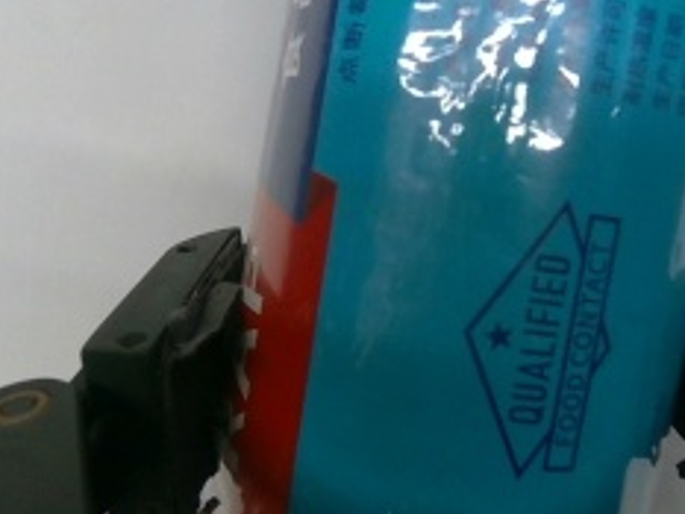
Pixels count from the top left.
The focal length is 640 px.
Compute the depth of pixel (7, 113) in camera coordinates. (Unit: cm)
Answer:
Approximately 14.0 cm.
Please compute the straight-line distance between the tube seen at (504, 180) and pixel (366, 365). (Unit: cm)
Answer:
Approximately 2.3 cm.
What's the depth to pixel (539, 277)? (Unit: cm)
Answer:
Approximately 6.0 cm.
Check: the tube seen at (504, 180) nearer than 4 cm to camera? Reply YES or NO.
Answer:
NO.
